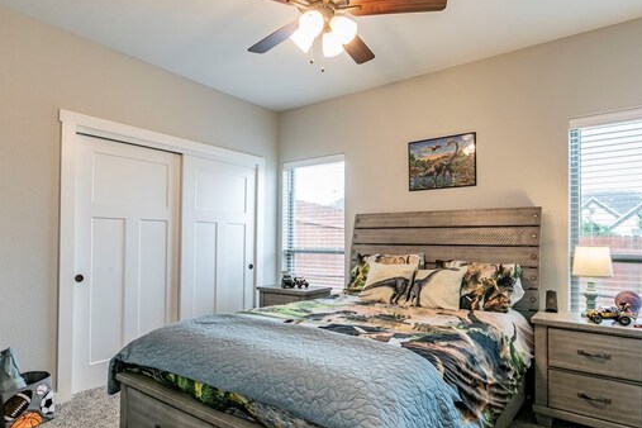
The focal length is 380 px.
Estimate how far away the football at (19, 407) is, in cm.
238.9
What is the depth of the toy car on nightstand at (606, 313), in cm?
244.1
